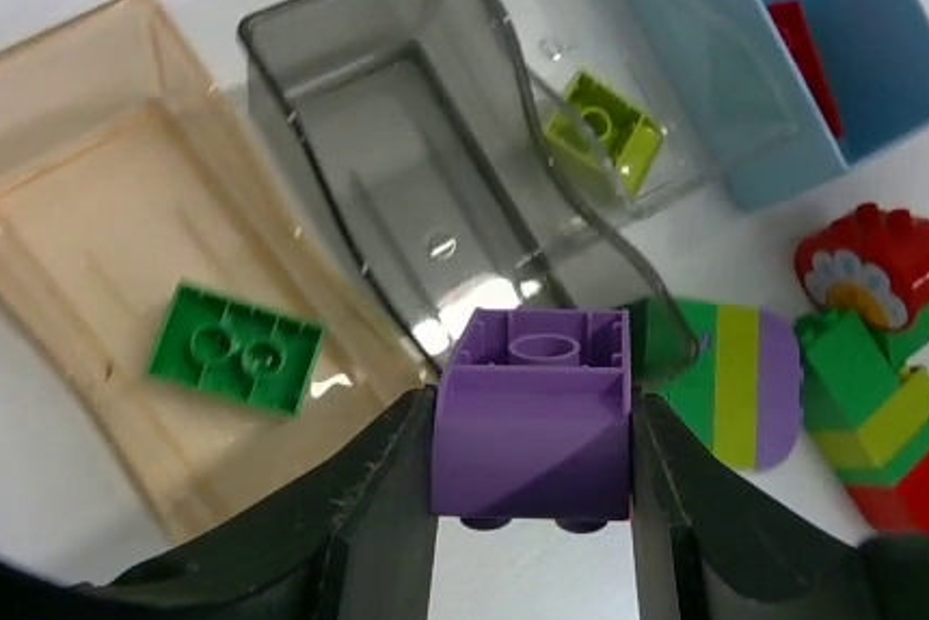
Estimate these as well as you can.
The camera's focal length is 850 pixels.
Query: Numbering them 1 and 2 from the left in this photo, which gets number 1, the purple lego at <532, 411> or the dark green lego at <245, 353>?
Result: the dark green lego
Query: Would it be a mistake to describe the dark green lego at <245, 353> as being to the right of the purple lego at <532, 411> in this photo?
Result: yes
